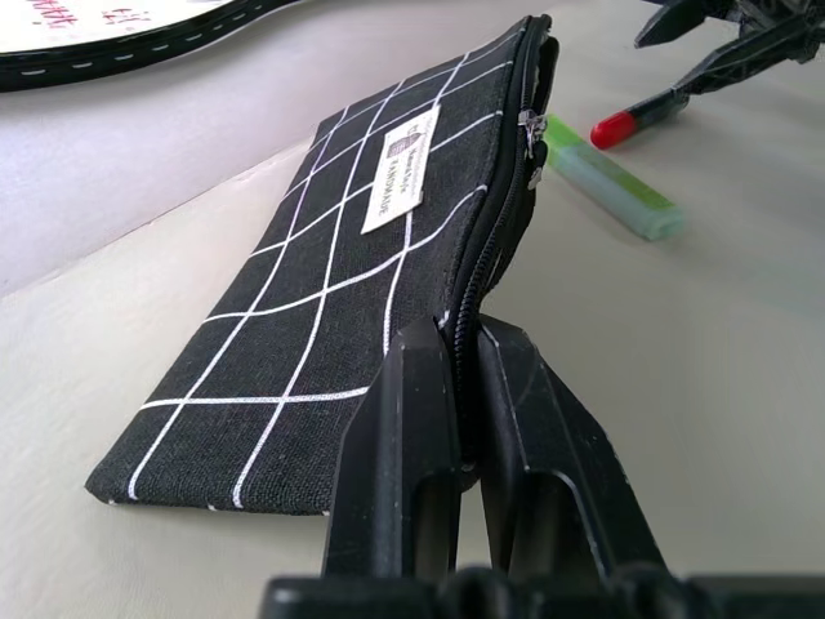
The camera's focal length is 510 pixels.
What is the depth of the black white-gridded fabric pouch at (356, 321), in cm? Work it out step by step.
Physical size ≈ 16.0 cm
Endpoints: (233, 509), (547, 31)
Apparent size = √((547 - 233)² + (509 - 31)²) = 572 px
Distance from the camera = focal length × physical size / apparent size = 510 × 16.0 / 572 = 14.3 cm
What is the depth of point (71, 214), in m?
0.221
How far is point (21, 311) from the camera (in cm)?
18.3
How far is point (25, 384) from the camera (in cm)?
16.2
